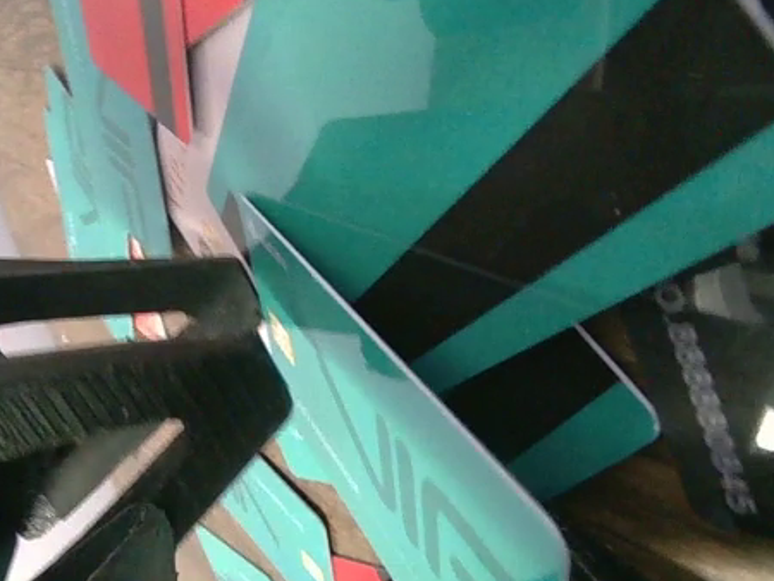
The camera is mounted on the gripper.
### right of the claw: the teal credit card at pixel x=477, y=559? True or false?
true

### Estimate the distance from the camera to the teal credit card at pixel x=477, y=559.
10.1 cm

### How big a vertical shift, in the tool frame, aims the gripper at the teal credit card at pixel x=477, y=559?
down 0.7 cm

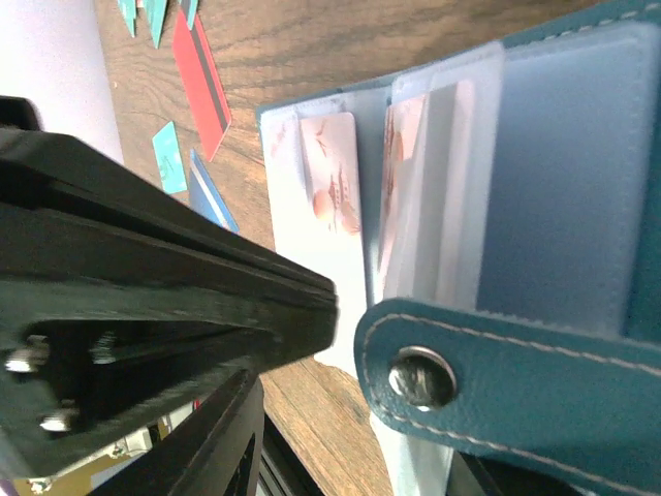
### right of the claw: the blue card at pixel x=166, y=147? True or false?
false

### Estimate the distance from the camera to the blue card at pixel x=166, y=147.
34.2 cm

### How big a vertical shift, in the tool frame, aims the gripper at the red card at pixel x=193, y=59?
up 7.2 cm

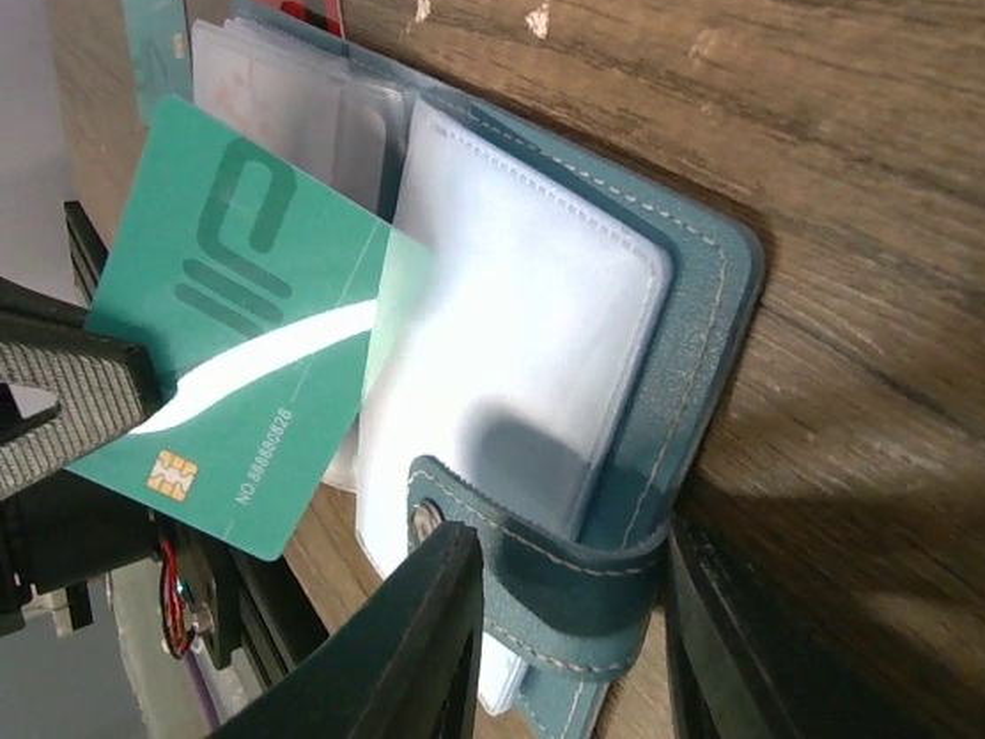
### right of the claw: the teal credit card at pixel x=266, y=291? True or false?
false

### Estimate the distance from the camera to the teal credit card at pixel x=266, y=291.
12.8 cm

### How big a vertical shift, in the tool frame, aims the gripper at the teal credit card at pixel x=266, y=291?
up 2.1 cm

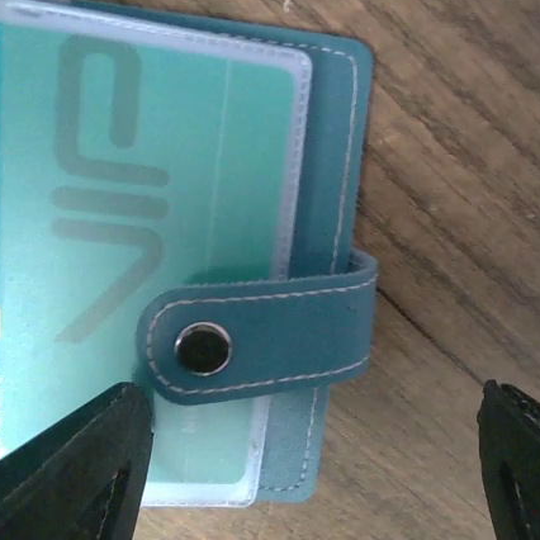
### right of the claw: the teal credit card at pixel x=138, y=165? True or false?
false

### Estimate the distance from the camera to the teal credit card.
8.8 cm

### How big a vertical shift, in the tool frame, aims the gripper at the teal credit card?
up 4.5 cm

